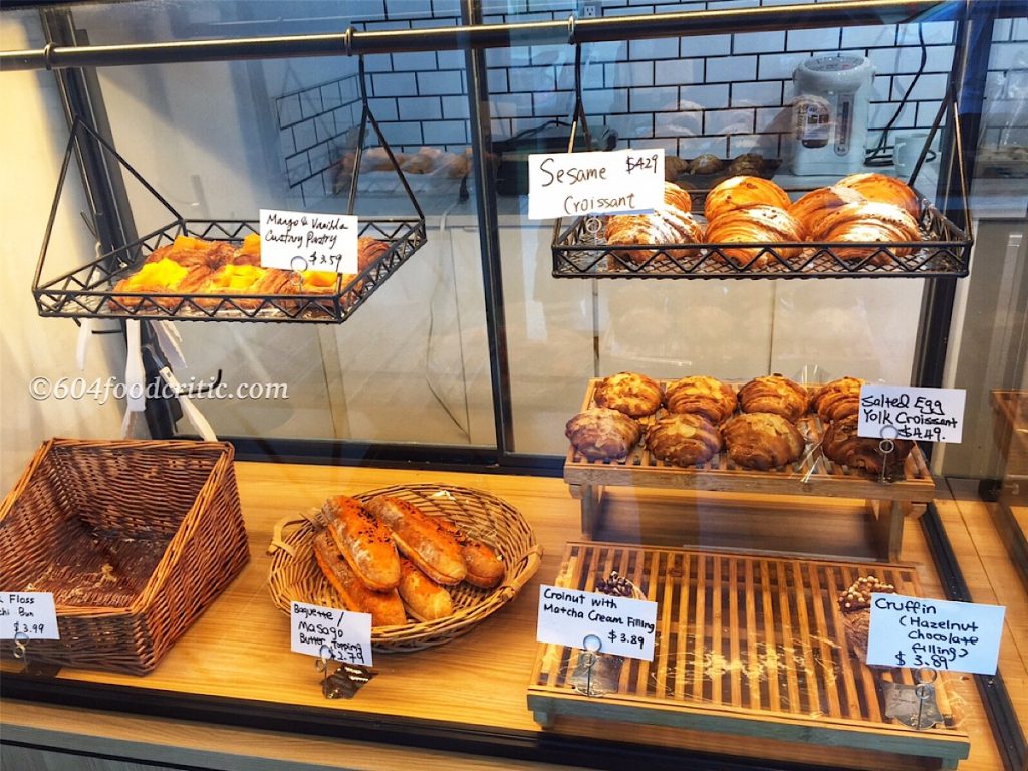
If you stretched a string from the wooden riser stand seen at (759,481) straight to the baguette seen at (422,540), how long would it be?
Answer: 0.33 metres.
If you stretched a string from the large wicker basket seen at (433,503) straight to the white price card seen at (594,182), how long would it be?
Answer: 0.46 metres.
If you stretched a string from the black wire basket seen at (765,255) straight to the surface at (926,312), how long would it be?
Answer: 0.35 metres.
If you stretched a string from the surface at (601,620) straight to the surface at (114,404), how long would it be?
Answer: 0.73 metres.
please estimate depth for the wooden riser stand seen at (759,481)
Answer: 1.18 metres.
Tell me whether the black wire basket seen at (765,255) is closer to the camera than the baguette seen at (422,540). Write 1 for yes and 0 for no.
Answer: 1
